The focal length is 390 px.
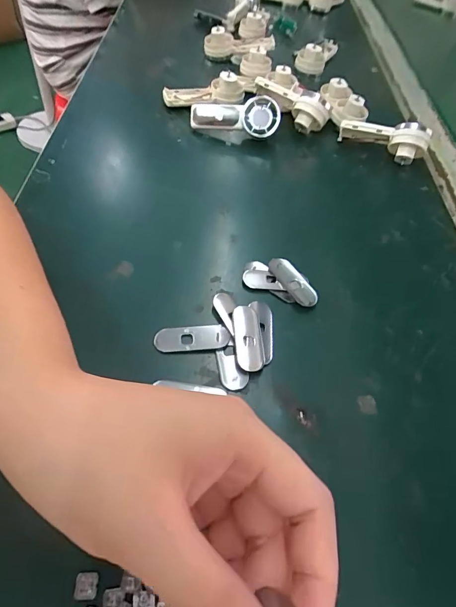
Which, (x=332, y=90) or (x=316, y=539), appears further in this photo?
(x=332, y=90)

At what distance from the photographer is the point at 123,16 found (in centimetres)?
71.2

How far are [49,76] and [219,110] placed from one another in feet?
2.144

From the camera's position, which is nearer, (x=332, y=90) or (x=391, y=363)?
(x=391, y=363)

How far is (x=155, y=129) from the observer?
43.5 centimetres

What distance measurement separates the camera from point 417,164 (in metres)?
0.421

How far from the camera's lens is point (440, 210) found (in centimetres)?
38.3

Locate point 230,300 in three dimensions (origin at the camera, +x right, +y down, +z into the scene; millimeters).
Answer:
(2, -2, 289)

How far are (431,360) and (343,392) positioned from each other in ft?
0.239

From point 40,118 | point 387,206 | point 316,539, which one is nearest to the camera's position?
point 316,539

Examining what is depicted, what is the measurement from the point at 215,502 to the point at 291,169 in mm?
354

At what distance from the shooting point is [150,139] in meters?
0.443

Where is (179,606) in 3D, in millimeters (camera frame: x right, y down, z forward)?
(-14, 86, 110)

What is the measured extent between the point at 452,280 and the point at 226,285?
0.192 m

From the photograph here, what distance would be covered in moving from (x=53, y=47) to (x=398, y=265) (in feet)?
2.793

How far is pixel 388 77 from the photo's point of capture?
0.542 m

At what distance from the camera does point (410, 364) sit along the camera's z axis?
0.894ft

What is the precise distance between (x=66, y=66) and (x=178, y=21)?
0.287 m

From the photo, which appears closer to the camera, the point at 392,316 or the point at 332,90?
the point at 392,316

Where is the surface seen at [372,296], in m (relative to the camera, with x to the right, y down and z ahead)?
(0.115, -0.006, 0.309)

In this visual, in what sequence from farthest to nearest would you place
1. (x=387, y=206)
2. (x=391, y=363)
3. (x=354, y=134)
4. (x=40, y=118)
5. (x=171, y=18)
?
(x=40, y=118), (x=171, y=18), (x=354, y=134), (x=387, y=206), (x=391, y=363)

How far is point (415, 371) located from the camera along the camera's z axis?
268 millimetres

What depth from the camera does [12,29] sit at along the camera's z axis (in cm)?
145.3
